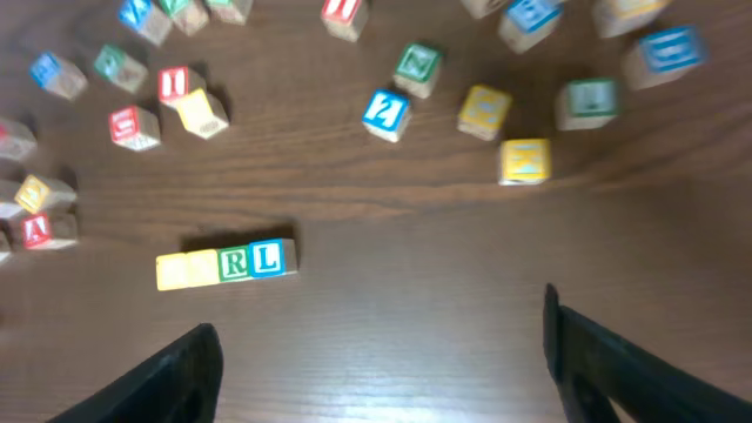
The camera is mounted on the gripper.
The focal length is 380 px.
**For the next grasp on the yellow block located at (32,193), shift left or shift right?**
Left, judging by the image.

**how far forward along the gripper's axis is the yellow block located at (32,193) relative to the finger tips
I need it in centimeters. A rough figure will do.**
About 27 cm.

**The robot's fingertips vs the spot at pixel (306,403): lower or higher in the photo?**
The robot's fingertips are higher in the photo.

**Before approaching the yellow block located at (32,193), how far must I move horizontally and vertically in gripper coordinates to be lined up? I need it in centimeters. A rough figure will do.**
The gripper should go 34 cm to the left and 7 cm down.

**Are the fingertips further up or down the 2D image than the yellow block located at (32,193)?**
The fingertips are further down in the 2D image.

